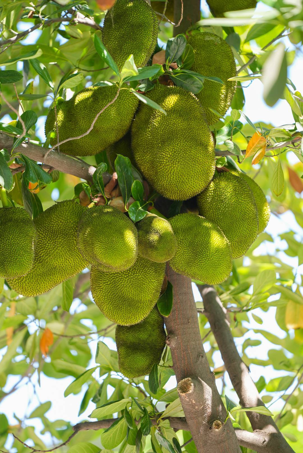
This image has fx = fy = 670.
Estimate how far from the lens the jackfruit located at <174, 144> is. (in feet) ~6.5 feet
Looking at this photo, is the green leaf located at <275, 75> or the small twig located at <89, 129> farther from where the picture was taken? the small twig
depth of the orange leaf located at <256, 146>
(in feet) ~6.7 feet
Estimate the distance from the camera to the spot at <126, 320>. (in feet) ~6.3 feet
What is the true 3D distance from the jackfruit located at <174, 144> to the green leaf located at <275, 75>? (in feet) ~2.4 feet
hey which is further back, the spot at <272, 2> or the spot at <215, 183> the spot at <215, 183>
